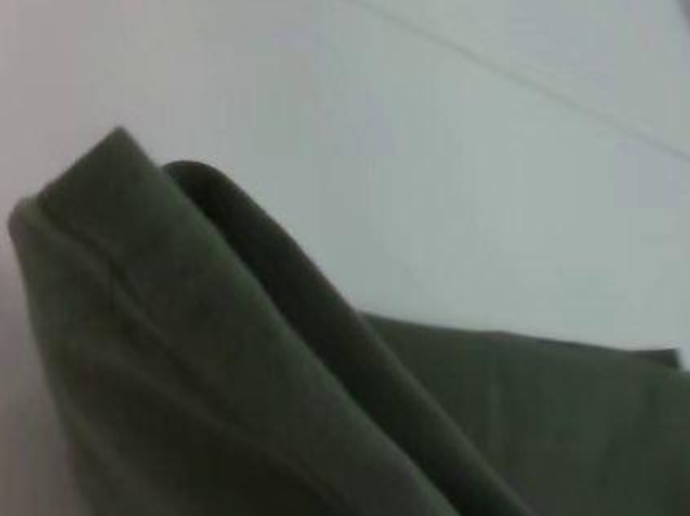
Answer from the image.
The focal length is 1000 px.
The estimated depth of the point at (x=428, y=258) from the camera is 42 cm.
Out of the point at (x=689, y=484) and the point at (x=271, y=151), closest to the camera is the point at (x=271, y=151).
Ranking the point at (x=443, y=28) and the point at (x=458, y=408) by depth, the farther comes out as the point at (x=443, y=28).
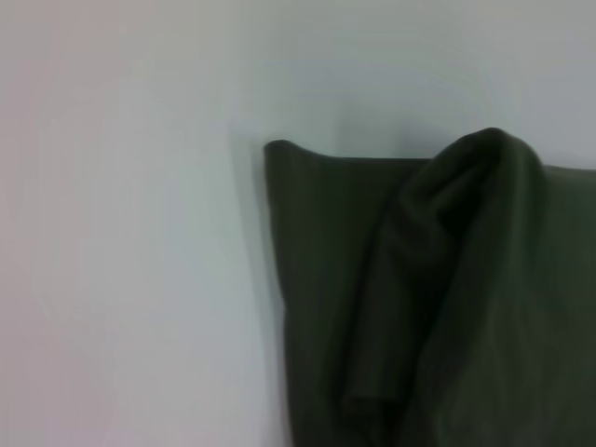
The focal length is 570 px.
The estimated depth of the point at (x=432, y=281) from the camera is 22 cm.
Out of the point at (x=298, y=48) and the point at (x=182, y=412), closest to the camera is the point at (x=182, y=412).
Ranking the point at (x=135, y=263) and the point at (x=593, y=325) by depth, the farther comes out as the point at (x=593, y=325).
